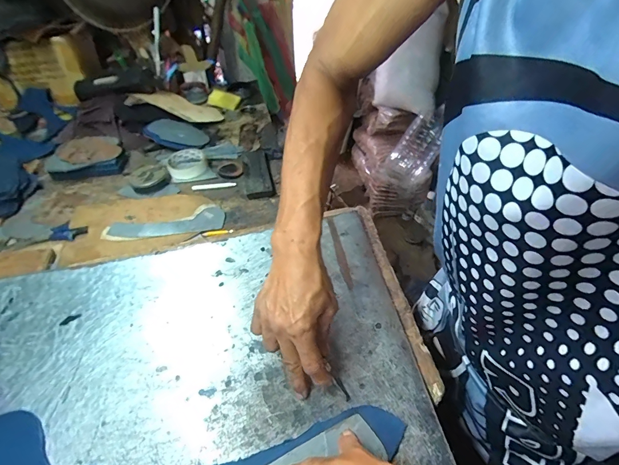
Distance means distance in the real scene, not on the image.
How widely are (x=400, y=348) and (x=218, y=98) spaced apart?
0.855 m

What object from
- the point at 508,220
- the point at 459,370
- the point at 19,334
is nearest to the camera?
the point at 508,220

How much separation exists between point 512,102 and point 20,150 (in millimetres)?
1065

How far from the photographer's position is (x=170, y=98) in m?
0.943

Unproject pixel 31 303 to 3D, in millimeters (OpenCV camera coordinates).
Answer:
(-411, 105, 508)

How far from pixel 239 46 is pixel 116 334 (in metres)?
0.936

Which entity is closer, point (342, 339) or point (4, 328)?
point (342, 339)

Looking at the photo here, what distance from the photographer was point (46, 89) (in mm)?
944

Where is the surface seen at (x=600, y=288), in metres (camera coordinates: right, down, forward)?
(0.180, 0.034, 0.212)

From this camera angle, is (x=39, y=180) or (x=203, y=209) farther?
(x=39, y=180)

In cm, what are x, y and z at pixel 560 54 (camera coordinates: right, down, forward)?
(12.7, -9.0, 17.3)

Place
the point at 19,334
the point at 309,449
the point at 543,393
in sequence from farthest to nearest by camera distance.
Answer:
the point at 19,334 > the point at 309,449 > the point at 543,393

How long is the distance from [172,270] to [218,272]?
0.246ft

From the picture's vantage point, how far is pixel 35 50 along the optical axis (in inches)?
33.96

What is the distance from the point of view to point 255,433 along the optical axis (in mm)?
369

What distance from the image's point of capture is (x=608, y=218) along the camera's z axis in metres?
0.169

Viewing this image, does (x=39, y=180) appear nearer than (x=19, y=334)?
No

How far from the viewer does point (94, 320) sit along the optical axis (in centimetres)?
47.8

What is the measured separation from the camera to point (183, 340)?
0.449 m

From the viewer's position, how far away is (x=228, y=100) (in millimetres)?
985

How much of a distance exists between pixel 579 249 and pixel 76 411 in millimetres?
506

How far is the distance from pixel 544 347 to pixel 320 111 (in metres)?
0.305

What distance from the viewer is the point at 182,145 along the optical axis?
868 millimetres
